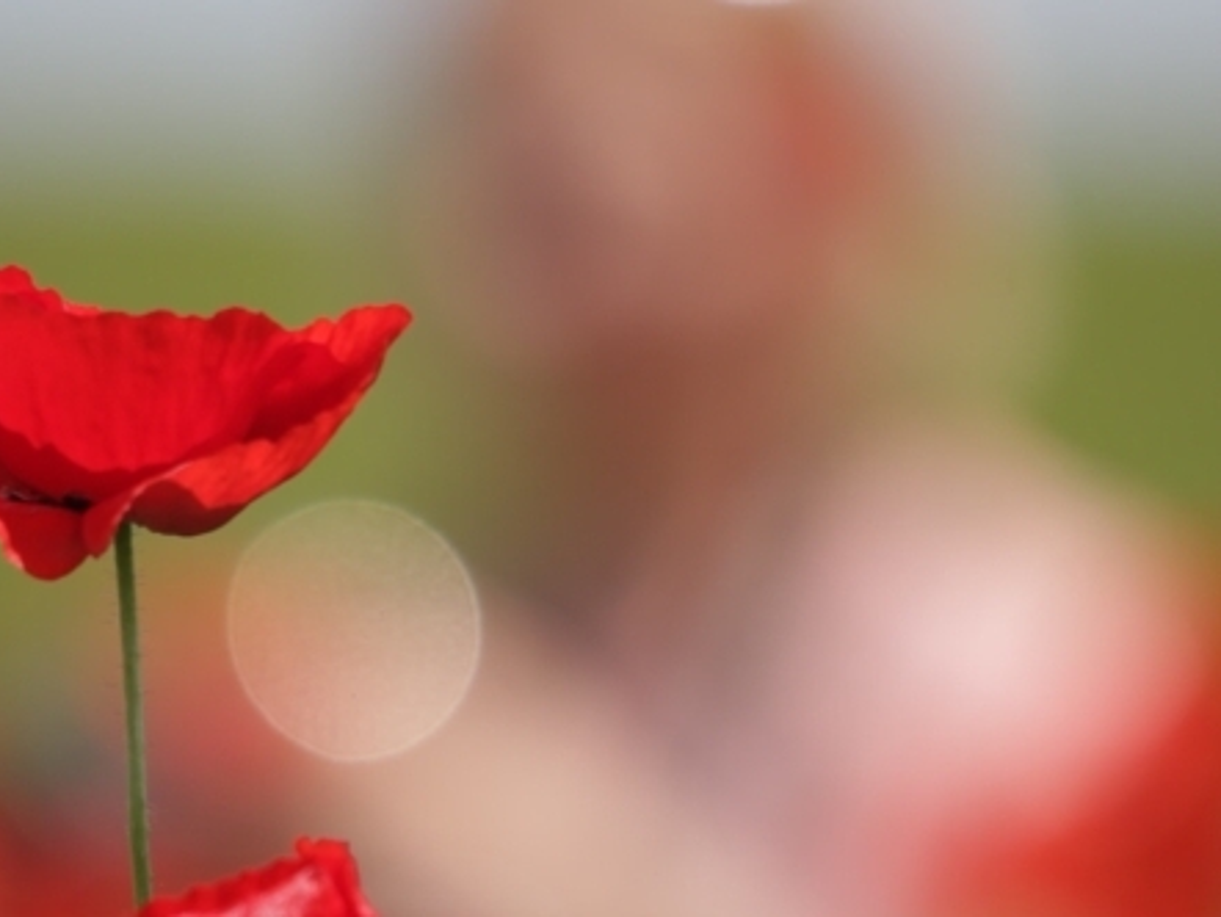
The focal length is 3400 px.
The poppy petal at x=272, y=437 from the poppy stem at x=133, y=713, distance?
approximately 5.7 cm
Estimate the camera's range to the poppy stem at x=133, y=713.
approximately 38.5 cm
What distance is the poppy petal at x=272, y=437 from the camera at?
approximately 43.1 cm
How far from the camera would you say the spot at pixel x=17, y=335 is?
approximately 43.1 cm
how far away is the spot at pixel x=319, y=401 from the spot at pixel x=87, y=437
approximately 3.0 cm
